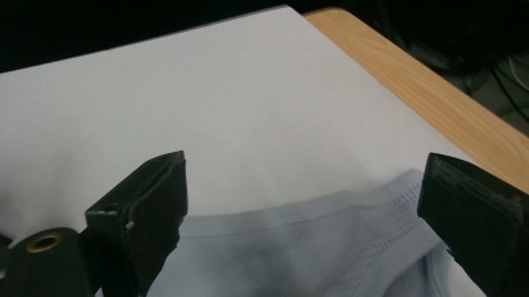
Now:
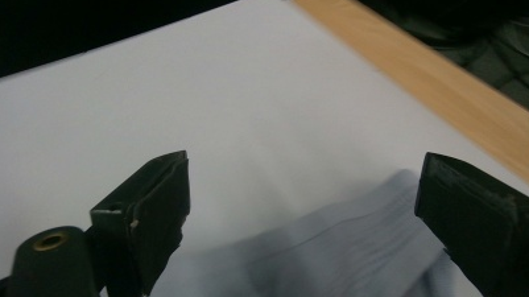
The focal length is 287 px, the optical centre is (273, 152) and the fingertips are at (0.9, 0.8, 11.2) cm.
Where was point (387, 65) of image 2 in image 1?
[390, 81]
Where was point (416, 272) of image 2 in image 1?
[415, 255]
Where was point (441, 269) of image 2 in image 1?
[438, 255]
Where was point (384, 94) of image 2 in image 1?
[387, 105]
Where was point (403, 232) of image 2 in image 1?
[405, 224]
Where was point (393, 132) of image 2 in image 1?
[395, 139]
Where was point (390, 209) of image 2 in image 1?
[396, 202]
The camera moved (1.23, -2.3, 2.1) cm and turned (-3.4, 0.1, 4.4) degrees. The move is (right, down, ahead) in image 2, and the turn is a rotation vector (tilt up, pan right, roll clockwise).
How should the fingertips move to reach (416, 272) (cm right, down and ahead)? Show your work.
Same point in image 1: (415, 255)
Lens distortion: small
With the camera's turn undone = (415, 255) rotated by (3.4, -0.1, -4.4) degrees = (419, 225)
Shift in y = 225 - 272 = -47 px
Pixels from centre = 225 - 152 = 73 px
Depth = (focal length × move down - pixels from centre × move ahead) / shift = (287 × (-2.3) - 73 × 2.1) / (-47) = (-660.1 - 153.3) / (-47) = -813.4 / (-47) = 17.3 cm
Right of the camera = (x - centre x) × depth / focal length = (416 - 273) × 17.3 / 287 = 8.6 cm
Down from the camera = (y - centre y) × depth / focal length = (272 - 152) × 17.3 / 287 = 7.2 cm
From the fingertips = (right, down, depth) - fingertips = (8.6, 7.2, 17.3) - (0.9, 0.8, 11.2) = (7.7, 6.4, 6.1) cm
Between the fingers? no
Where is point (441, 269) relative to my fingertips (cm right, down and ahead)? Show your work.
Same point in image 1: (438, 255)
Lens distortion: small
With the camera's turn undone = (438, 255) rotated by (3.4, -0.1, -4.4) degrees = (441, 223)
Shift in y = 223 - 269 = -46 px
Pixels from centre = 223 - 152 = 71 px
Depth = (focal length × move down - pixels from centre × move ahead) / shift = (287 × (-2.3) - 71 × 2.1) / (-46) = (-660.1 - 149.1) / (-46) = -809.2 / (-46) = 17.6 cm
Right of the camera ≈ 10.4 cm
Down from the camera ≈ 7.3 cm
From the fingertips = (right, down, depth) - fingertips = (10.4, 7.3, 17.6) - (0.9, 0.8, 11.2) = (9.5, 6.5, 6.4) cm
Between the fingers? no
